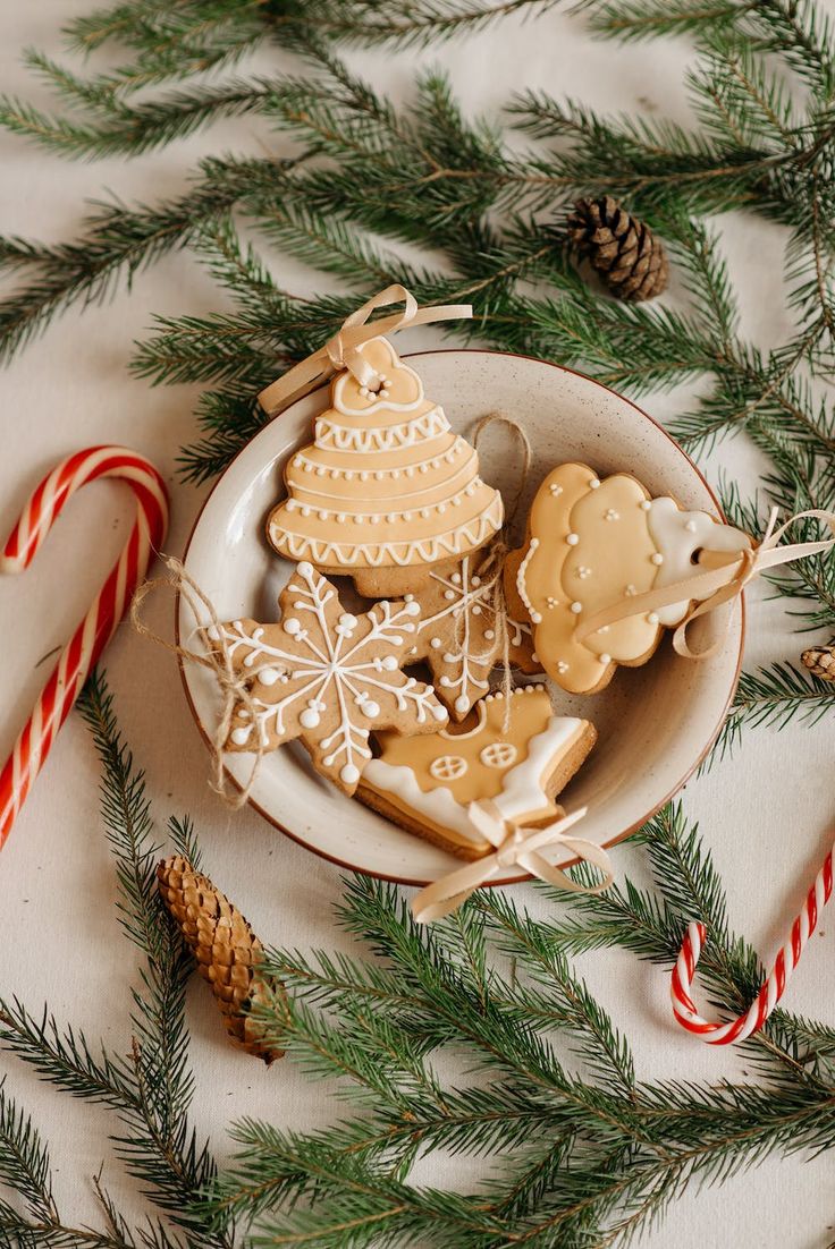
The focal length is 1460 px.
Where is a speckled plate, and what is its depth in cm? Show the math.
Position in the image: (623, 715)
Edge pixels: (178, 606), (743, 621)
Size in pixels = √((743 − 178)² + (621 − 606)²) = 565 px
Real size ≈ 20.6 cm
Depth = focal length × real size / size in pixels = 1460 × 20.6 / 565 = 53.2 cm
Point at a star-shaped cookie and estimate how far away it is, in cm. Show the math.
Position in the image: (326, 677)
Edge pixels: (210, 639), (445, 712)
Size in pixels = √((445 − 210)² + (712 − 639)²) = 246 px
Real size ≈ 8.9 cm
Depth = focal length × real size / size in pixels = 1460 × 8.9 / 246 = 52.8 cm
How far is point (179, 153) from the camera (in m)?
0.618
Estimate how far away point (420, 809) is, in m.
0.520
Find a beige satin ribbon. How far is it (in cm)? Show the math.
Position in the image: (353, 342)
Edge pixels: (260, 402), (470, 305)
Size in pixels = √((470 − 260)² + (402 − 305)²) = 231 px
Real size ≈ 8.5 cm
Depth = focal length × real size / size in pixels = 1460 × 8.5 / 231 = 53.7 cm
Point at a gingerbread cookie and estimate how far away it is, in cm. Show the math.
Position in the image: (382, 484)
Edge pixels: (372, 596), (390, 343)
Size in pixels = √((390 − 372)² + (596 − 343)²) = 254 px
Real size ≈ 9.2 cm
Depth = focal length × real size / size in pixels = 1460 × 9.2 / 254 = 52.9 cm
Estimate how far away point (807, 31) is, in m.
0.601
